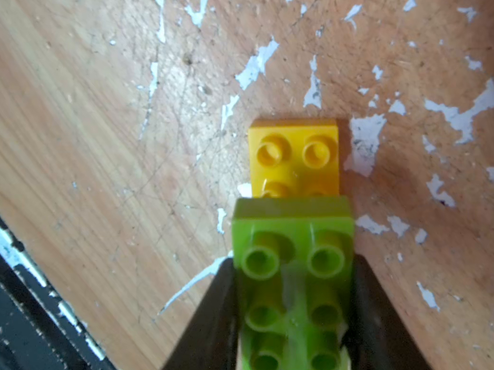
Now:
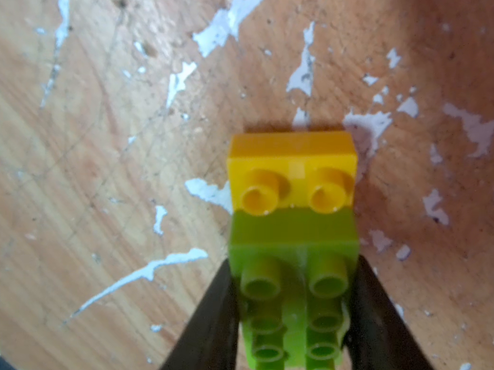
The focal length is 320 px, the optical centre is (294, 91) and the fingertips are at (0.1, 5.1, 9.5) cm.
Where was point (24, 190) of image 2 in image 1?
[127, 204]
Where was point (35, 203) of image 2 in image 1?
[134, 214]
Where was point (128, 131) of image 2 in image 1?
[196, 150]
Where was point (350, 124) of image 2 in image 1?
[354, 126]
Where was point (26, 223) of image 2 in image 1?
[128, 231]
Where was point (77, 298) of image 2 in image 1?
[162, 296]
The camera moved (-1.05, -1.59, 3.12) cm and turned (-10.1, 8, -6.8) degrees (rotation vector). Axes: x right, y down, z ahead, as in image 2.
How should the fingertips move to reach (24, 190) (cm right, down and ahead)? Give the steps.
In image 1: (127, 204)
Lens distortion: small
With the camera's turn undone = (127, 204) rotated by (10.1, -8, 6.8) degrees = (64, 127)
Disparity in y = 127 - 190 = -63 px
Pixels from centre = 127 - 91 = 36 px
Depth = (focal length * move down - pixels from centre * move ahead) / disparity = (320 * (-1.59) - 36 * 3.12) / (-63) = (-508.8 - 112.32) / (-63) = -621.12 / (-63) = 9.9 cm
Right of the camera: about -8.3 cm
Down from the camera: about 2.9 cm
From the fingertips = (right, down, depth) - fingertips = (-8.3, 2.9, 9.9) - (0.1, 5.1, 9.5) = (-8.4, -2.2, 0.4) cm
Between the fingers? no
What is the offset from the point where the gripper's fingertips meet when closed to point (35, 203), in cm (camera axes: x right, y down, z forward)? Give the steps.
In image 1: (134, 214)
Lens distortion: small
With the camera's turn undone = (134, 214) rotated by (10.1, -8, 6.8) degrees = (72, 138)
Disparity in y = 138 - 203 = -65 px
Pixels from centre = 138 - 91 = 47 px
Depth = (focal length * move down - pixels from centre * move ahead) / disparity = (320 * (-1.59) - 47 * 3.12) / (-65) = (-508.8 - 146.64) / (-65) = -655.44 / (-65) = 10.1 cm
Right of the camera: about -8.2 cm
Down from the camera: about 3.3 cm
From the fingertips = (right, down, depth) - fingertips = (-8.2, 3.3, 10.1) - (0.1, 5.1, 9.5) = (-8.3, -1.8, 0.6) cm
Between the fingers? no
